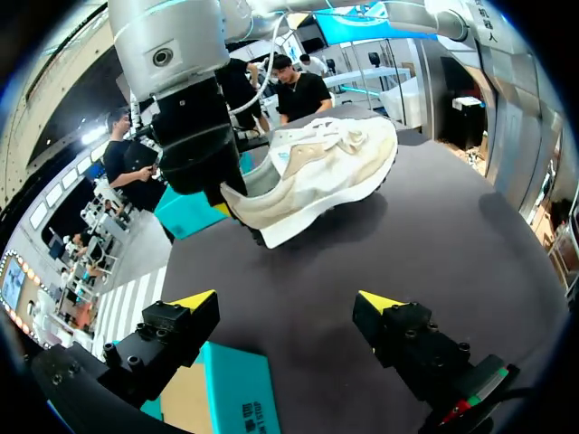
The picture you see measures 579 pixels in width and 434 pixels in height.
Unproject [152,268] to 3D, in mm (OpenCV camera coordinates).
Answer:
(-1732, 608, 1960)

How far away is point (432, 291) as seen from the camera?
227mm

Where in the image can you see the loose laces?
[348, 136]

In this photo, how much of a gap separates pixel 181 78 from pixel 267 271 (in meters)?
0.36

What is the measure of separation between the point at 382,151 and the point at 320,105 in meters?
1.43

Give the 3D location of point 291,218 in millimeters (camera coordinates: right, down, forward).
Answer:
(6, -5, 265)

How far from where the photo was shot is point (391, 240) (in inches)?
12.71

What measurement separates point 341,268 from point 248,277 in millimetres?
194

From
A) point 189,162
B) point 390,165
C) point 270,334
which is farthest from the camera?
point 270,334

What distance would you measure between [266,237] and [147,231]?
11.750 feet

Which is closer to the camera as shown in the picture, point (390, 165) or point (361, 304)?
point (361, 304)

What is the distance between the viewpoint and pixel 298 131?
248 mm

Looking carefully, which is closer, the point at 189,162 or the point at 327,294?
the point at 189,162

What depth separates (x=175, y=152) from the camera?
13.5 centimetres

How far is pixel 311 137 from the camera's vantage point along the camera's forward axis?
234 mm

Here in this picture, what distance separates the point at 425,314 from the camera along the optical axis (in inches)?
2.45

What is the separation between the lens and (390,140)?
239 mm

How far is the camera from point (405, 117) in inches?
61.50
